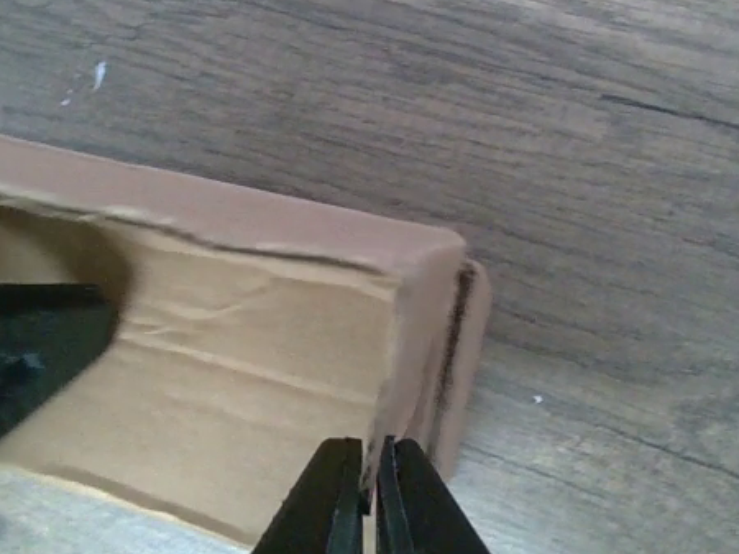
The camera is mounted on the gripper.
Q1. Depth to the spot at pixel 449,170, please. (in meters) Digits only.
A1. 0.219

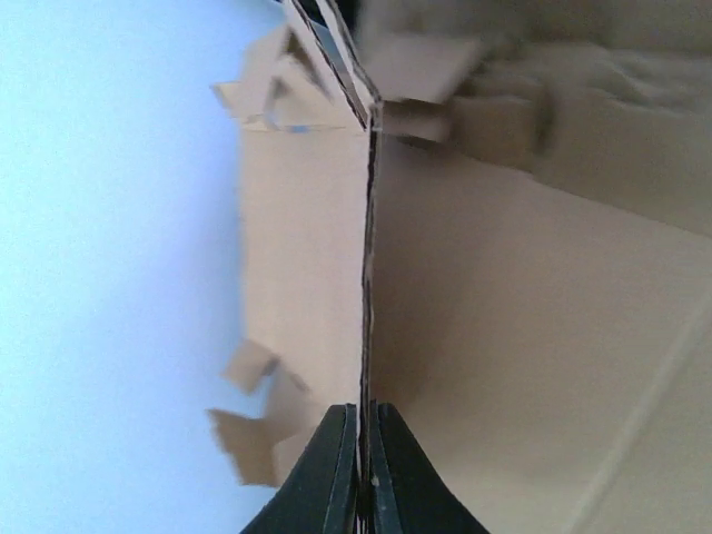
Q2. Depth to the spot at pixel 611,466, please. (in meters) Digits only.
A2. 0.175

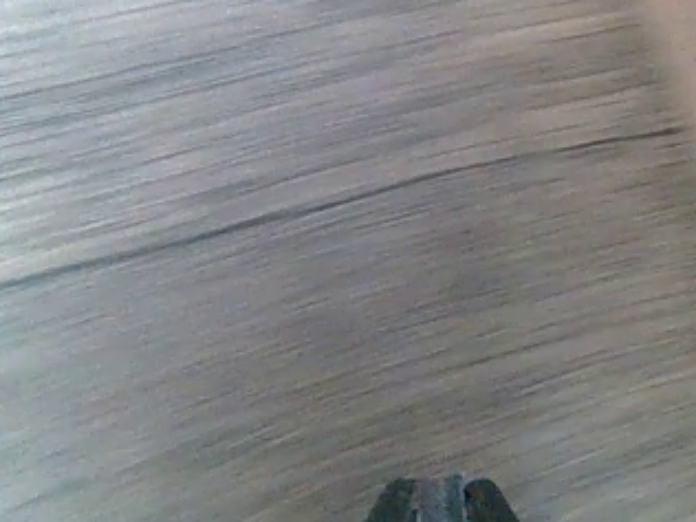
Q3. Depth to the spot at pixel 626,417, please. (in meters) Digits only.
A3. 0.110

